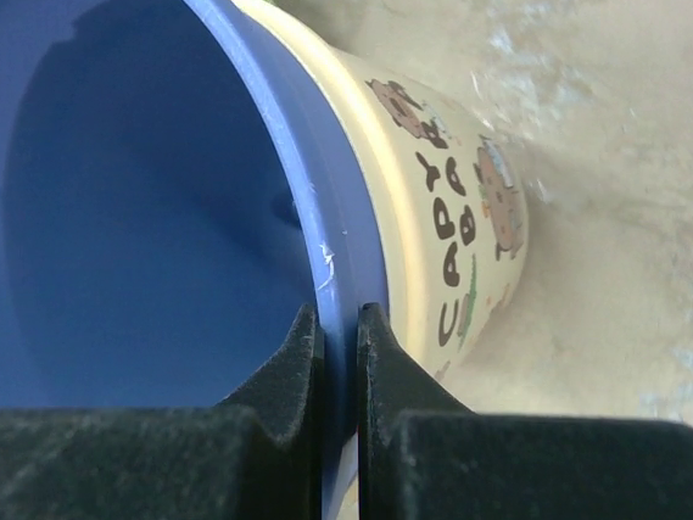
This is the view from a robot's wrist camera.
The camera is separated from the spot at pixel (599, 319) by 0.374 meters.
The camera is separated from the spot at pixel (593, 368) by 0.373 meters.
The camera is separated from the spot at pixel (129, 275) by 0.289 meters.
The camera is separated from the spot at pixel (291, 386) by 0.087 meters.
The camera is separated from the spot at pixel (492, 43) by 0.435 meters.
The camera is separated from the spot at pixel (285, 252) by 0.301 meters.
